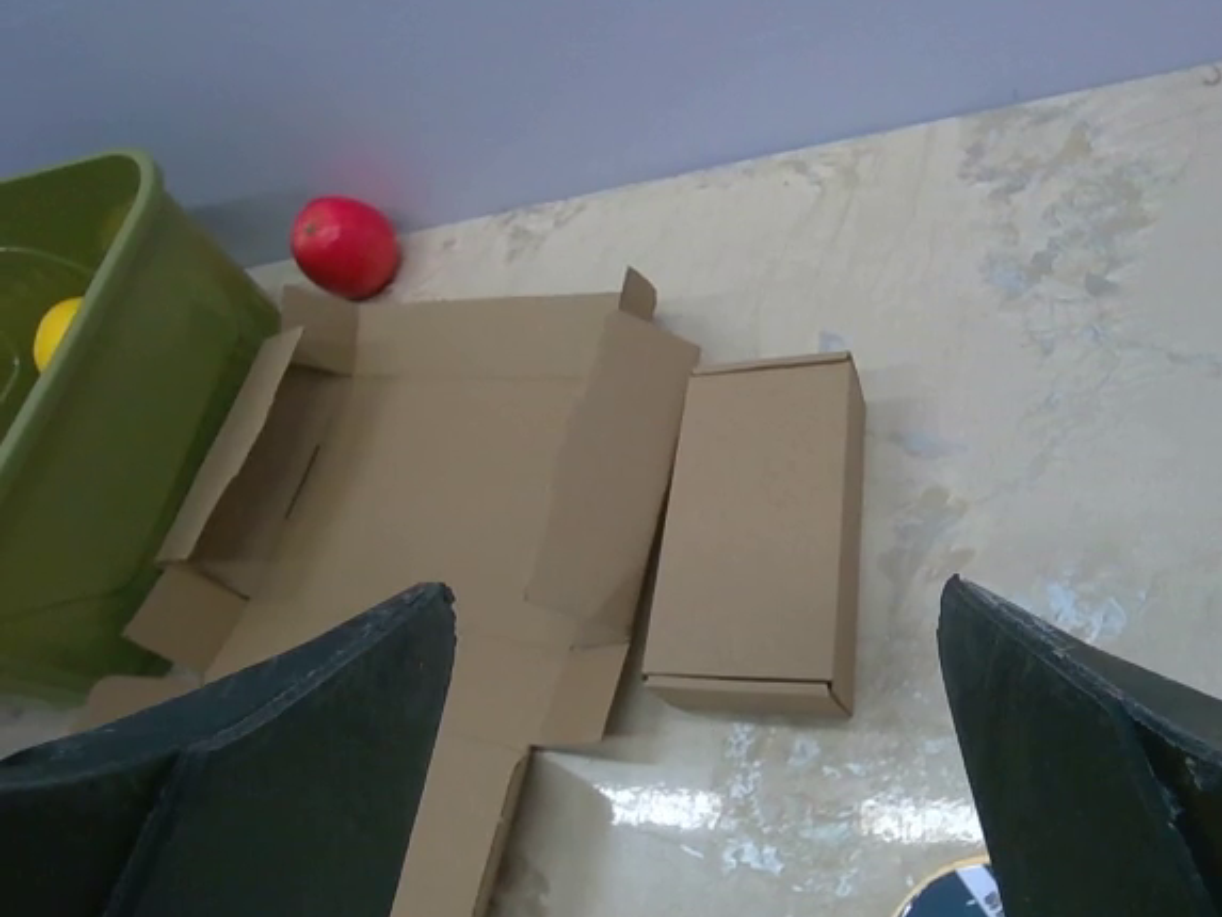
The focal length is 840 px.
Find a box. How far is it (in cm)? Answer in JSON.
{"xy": [756, 591], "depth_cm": 39.9}
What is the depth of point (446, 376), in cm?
61.4
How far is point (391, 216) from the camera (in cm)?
70.0
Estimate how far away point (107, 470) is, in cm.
51.3
